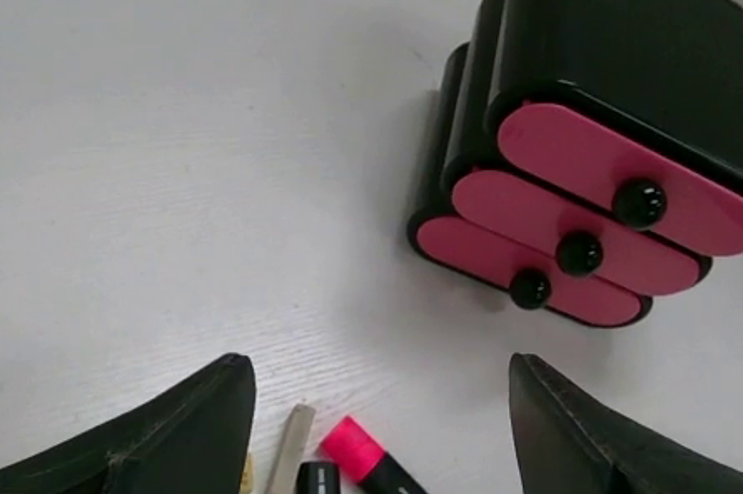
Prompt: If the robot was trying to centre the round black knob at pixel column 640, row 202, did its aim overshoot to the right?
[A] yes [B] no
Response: [B] no

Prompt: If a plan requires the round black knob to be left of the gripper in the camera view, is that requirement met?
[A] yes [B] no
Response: [B] no

